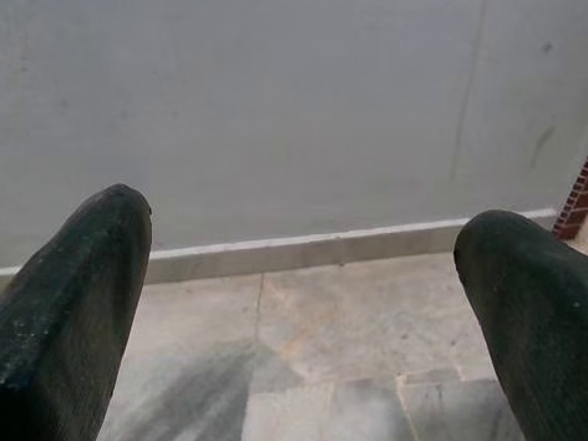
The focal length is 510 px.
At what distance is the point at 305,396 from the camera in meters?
0.929

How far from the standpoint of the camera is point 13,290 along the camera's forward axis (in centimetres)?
6.4

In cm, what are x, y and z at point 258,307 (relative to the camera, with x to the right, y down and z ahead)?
(-7.6, 18.3, 107.4)

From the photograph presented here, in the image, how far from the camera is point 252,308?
107.2 centimetres

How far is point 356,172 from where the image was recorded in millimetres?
1014

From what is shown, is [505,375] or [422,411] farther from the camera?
[422,411]

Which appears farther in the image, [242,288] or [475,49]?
[242,288]

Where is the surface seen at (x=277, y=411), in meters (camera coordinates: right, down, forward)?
(-0.031, 0.342, 0.910)

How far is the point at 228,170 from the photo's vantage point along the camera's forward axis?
0.963 meters

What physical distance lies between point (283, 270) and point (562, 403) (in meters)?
1.081

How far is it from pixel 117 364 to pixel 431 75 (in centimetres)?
90.2

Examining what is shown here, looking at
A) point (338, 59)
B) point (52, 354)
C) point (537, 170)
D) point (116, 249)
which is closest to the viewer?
point (52, 354)

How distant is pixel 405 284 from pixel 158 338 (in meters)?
0.534

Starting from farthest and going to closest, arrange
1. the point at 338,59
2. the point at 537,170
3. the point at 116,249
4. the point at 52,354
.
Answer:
the point at 537,170, the point at 338,59, the point at 116,249, the point at 52,354

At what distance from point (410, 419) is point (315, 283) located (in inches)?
13.42

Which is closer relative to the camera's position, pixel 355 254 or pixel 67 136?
pixel 67 136

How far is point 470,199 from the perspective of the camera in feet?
3.646

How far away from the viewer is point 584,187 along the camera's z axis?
110.0 centimetres

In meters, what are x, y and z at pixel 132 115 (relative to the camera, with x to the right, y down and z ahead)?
(-0.281, -0.183, 0.863)

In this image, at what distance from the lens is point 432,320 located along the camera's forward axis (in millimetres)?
1044

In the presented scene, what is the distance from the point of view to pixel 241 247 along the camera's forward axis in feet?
3.595

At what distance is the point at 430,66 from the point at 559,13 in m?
0.227

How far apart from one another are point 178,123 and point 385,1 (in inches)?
15.80
